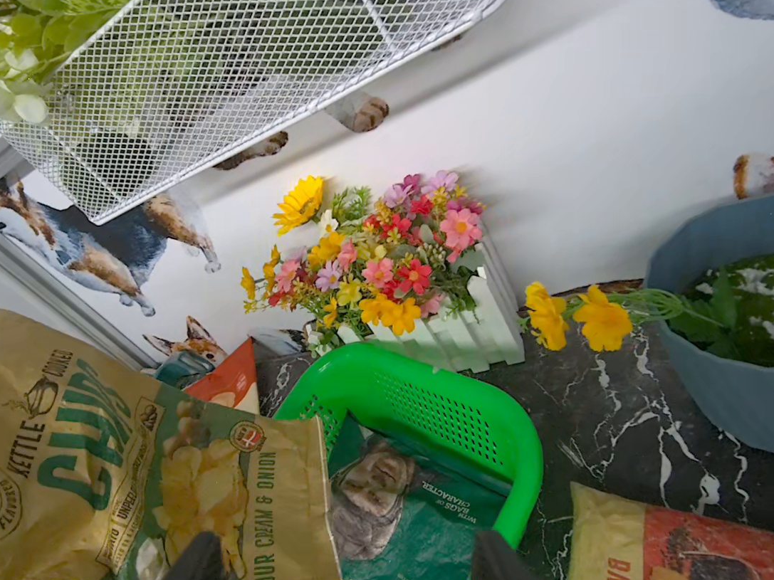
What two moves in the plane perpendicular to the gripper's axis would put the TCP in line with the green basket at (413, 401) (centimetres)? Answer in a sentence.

Aligning the claw with the green basket at (413, 401) in the tool frame takes 6.1 cm right and 22.1 cm down.

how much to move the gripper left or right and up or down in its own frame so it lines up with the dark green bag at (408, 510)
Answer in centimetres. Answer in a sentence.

The alignment correction needed for the dark green bag at (408, 510) in the gripper frame is 5.1 cm right and 27.4 cm down.

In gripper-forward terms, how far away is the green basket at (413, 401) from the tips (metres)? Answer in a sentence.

Along the tool axis, the green basket at (413, 401) sits beyond the tool tip by 0.310 m.

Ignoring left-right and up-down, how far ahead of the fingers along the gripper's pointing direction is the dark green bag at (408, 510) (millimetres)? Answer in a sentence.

The along-axis distance from the fingertips to the dark green bag at (408, 510) works out to 234 mm.

